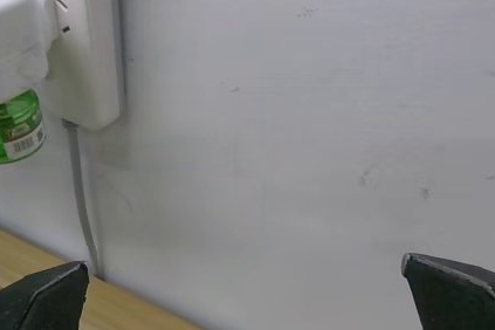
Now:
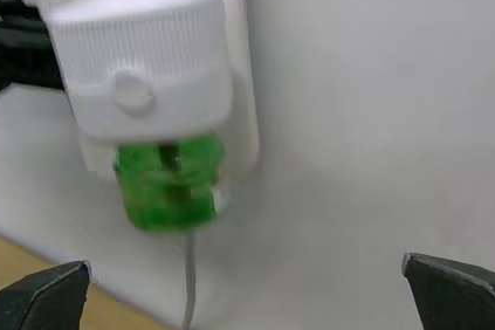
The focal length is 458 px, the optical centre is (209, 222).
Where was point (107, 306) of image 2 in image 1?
hidden
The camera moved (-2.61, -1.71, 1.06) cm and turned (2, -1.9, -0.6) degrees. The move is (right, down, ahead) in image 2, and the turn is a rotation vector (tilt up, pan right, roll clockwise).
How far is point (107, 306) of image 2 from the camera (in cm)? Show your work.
Match in image 1: hidden, so can't triangulate
Depth ≈ 41.1 cm
